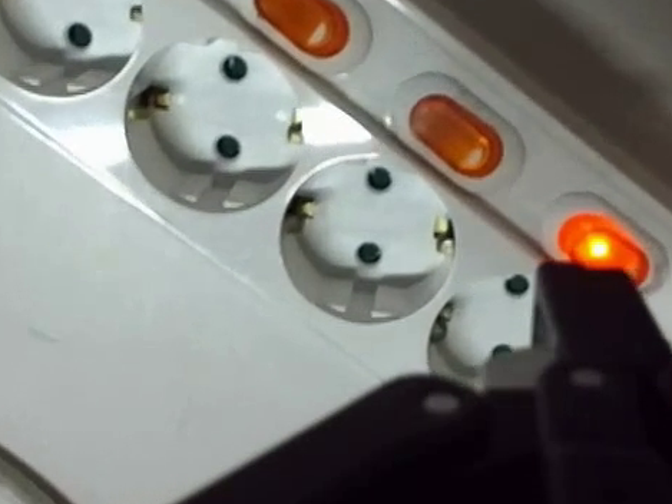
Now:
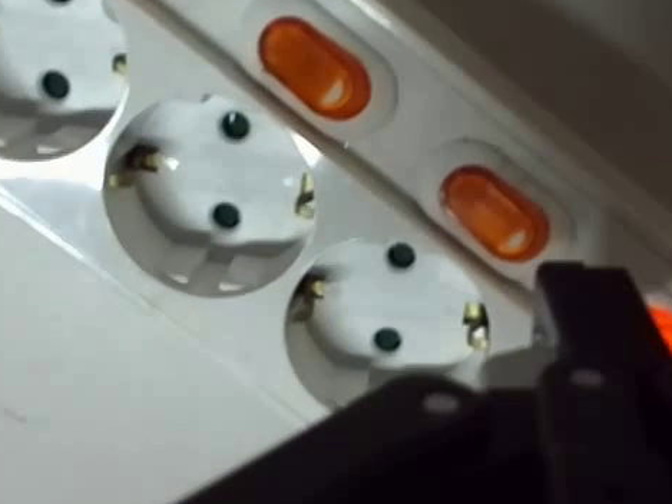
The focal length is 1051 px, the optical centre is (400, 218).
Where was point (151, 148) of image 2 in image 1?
[162, 88]
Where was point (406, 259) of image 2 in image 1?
[383, 182]
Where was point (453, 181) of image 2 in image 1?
[420, 108]
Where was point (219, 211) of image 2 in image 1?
[222, 142]
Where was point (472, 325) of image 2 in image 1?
[440, 238]
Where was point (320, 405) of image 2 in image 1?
[313, 311]
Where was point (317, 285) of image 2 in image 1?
[307, 206]
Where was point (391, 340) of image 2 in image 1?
[372, 253]
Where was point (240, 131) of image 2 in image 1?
[238, 72]
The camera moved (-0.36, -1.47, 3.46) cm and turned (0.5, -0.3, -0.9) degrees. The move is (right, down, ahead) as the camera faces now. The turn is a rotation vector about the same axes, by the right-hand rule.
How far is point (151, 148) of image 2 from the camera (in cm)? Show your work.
Match in image 1: (162, 88)
Lens distortion: small
Without the rotation = (162, 88) rotated by (-0.5, 0.3, 0.9) degrees = (170, 94)
Shift in y = 94 - 148 = -54 px
Pixels from centre = 94 - 218 = -124 px
Depth = (focal length × move down - pixels from centre × move ahead) / shift = (1051 × (-1.47) - (-124) × 3.46) / (-54) = (-1544.97 - (-429.04)) / (-54) = -1115.93 / (-54) = 20.7 cm
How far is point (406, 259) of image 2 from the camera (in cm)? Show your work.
Match in image 1: (383, 182)
Lens distortion: small
Without the rotation = (383, 182) rotated by (-0.5, 0.3, 0.9) degrees = (389, 191)
Shift in y = 191 - 259 = -68 px
Pixels from centre = 191 - 218 = -27 px
Depth = (focal length × move down - pixels from centre × move ahead) / shift = (1051 × (-1.47) - (-27) × 3.46) / (-68) = (-1544.97 - (-93.42)) / (-68) = -1451.55 / (-68) = 21.3 cm
